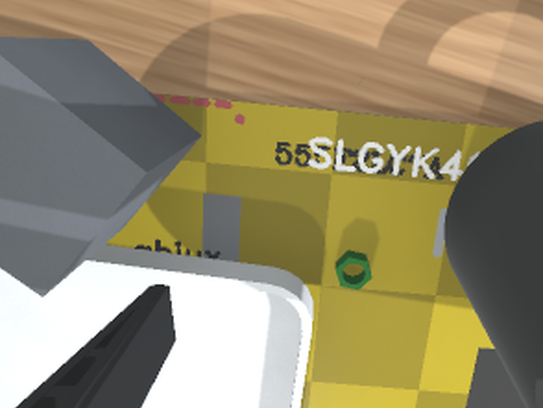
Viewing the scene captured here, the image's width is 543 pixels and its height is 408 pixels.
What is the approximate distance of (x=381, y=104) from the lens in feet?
0.513

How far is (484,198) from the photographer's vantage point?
13.4 cm

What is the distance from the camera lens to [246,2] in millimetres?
152

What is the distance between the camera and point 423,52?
14.8 cm

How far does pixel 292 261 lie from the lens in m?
0.181

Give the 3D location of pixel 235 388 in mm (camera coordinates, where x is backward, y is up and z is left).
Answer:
(-202, -79, 14)

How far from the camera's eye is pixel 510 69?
0.145 meters

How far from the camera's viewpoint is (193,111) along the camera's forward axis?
0.544 ft

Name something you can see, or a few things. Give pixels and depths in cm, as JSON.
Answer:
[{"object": "nut", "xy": [353, 279], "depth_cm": 17.7}, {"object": "cube", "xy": [37, 154], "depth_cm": 12.4}]

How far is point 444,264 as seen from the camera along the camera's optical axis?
0.173 metres
